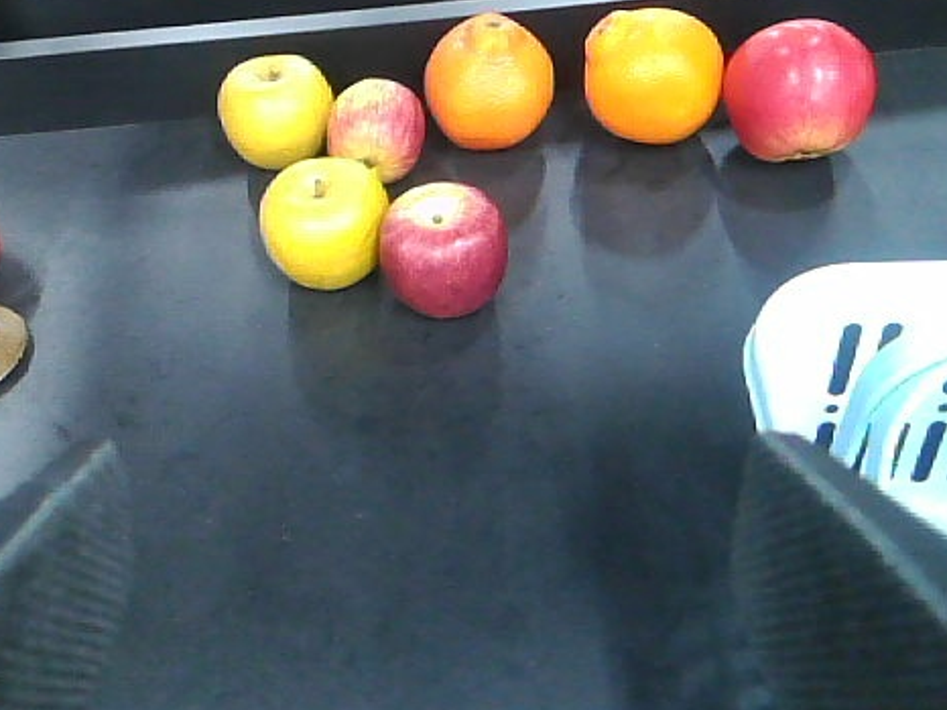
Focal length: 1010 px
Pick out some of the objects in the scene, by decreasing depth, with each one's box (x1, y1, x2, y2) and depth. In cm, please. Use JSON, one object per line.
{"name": "yellow lemon", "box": [217, 55, 333, 169], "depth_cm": 68.2}
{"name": "orange fruit", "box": [425, 12, 555, 151], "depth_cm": 67.4}
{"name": "red apple", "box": [327, 77, 425, 183], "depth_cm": 66.8}
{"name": "orange fruit", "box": [585, 6, 723, 144], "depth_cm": 65.9}
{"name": "red apple", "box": [723, 18, 878, 161], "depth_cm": 63.3}
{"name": "yellow lemon", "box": [258, 157, 388, 291], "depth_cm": 59.7}
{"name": "red apple", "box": [380, 181, 508, 319], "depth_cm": 57.3}

